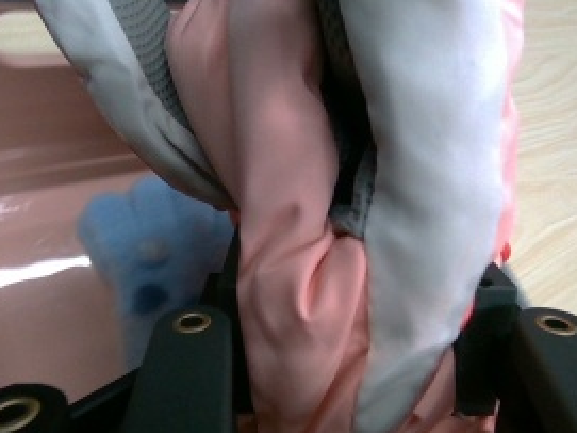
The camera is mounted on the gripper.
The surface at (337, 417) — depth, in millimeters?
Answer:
Approx. 70 millimeters.
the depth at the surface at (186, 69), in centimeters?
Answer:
Approx. 7.8 centimeters.
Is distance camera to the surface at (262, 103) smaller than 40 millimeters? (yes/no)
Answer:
No.
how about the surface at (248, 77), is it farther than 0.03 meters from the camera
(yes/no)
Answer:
Yes.
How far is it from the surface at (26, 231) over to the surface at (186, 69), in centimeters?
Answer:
Approx. 15.1 centimeters.
